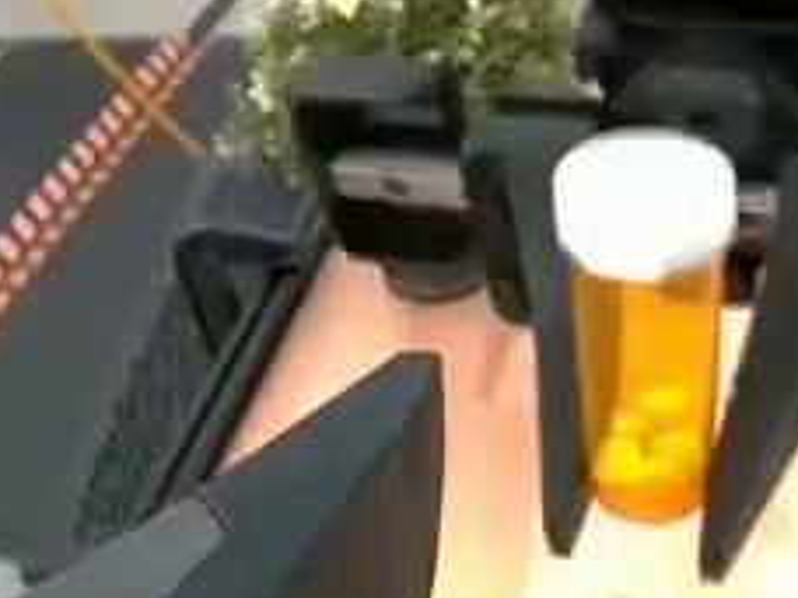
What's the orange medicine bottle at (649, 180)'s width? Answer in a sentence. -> I'd put it at 2.2cm.
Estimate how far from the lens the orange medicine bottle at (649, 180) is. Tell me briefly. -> Maybe 16.2cm.
